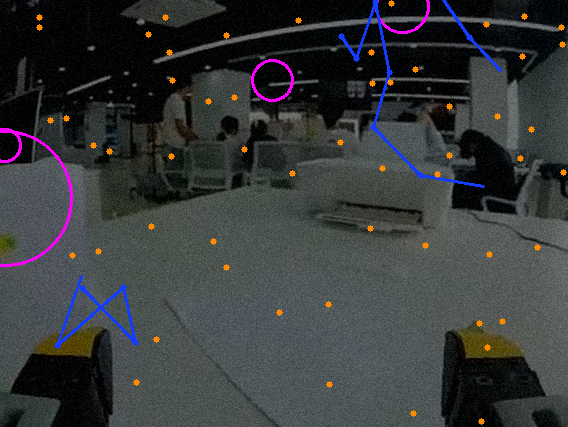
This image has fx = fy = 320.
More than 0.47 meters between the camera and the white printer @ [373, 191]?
Yep.
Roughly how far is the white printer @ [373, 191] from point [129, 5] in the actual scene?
About 3.51 meters.
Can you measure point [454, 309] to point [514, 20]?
About 4.31 meters.
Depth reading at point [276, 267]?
About 0.54 meters.
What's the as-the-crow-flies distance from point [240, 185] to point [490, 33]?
About 4.36 meters.
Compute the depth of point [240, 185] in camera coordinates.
About 3.22 meters.
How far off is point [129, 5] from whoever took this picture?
About 2.65 meters.
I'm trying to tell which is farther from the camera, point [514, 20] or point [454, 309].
Point [514, 20].
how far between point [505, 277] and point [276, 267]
About 0.42 meters.
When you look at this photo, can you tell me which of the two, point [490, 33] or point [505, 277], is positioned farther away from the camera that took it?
Point [490, 33].
